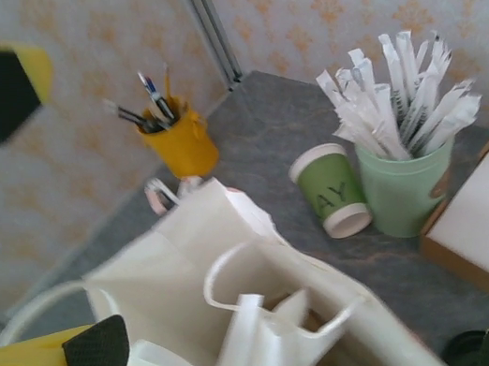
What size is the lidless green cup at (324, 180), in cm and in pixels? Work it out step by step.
True size ≈ 13.0 cm
Edge pixels: (310, 149), (349, 235)
Size in pixels = √((349 − 310)² + (235 − 149)²) = 94 px
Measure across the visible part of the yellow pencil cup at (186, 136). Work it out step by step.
True size ≈ 9.6 cm
Edge pixels: (163, 159), (204, 120)
Size in pixels = √((204 − 163)² + (159 − 120)²) = 57 px
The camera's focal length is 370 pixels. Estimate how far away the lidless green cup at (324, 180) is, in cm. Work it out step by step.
Depth = focal length × true size / size in pixels = 370 × 13.0 / 94 = 51.2 cm
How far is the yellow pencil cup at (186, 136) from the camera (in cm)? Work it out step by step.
Depth = focal length × true size / size in pixels = 370 × 9.6 / 57 = 62.3 cm
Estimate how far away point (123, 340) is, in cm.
9.4
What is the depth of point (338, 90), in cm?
36.7
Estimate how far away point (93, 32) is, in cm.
59.7
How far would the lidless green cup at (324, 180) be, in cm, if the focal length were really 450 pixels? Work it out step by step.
Depth = focal length × true size / size in pixels = 450 × 13.0 / 94 = 62.2 cm
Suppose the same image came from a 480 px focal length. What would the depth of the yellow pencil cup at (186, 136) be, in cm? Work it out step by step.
Depth = focal length × true size / size in pixels = 480 × 9.6 / 57 = 80.8 cm
